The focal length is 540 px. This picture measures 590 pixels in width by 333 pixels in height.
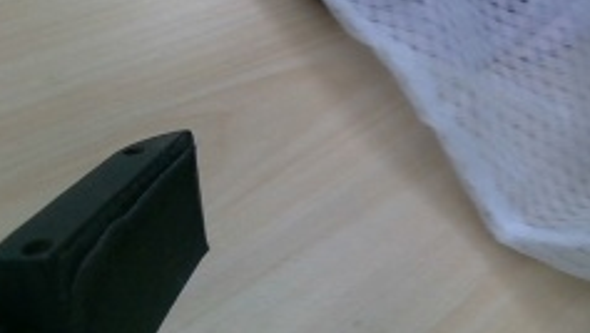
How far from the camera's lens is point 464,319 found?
0.575 ft

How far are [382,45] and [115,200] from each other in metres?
0.146

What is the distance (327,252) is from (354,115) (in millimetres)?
58

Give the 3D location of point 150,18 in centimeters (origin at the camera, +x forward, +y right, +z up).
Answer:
(23.2, -5.9, 6.2)

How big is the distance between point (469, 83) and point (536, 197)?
5.1cm

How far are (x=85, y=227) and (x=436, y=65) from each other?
16.2 centimetres

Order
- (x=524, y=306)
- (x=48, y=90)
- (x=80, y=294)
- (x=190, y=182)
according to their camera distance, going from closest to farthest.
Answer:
(x=80, y=294), (x=190, y=182), (x=524, y=306), (x=48, y=90)

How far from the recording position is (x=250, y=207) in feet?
0.633

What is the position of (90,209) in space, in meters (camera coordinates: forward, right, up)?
(0.073, -0.025, -0.005)

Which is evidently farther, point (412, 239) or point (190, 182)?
point (412, 239)

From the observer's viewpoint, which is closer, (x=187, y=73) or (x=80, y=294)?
(x=80, y=294)

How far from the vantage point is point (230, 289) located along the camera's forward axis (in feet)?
0.588

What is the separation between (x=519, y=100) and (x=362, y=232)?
0.089 metres

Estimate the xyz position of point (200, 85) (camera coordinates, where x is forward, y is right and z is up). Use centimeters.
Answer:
(21.8, -3.6, 3.2)

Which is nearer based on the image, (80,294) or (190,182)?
(80,294)

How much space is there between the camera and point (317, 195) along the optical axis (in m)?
0.197

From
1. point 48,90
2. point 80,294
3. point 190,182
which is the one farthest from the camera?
point 48,90

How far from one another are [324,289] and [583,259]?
0.087 m

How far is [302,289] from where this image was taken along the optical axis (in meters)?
0.180

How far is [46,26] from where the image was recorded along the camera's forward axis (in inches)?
8.90

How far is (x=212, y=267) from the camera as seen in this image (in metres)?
0.183

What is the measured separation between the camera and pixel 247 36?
231 millimetres

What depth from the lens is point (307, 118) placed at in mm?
213
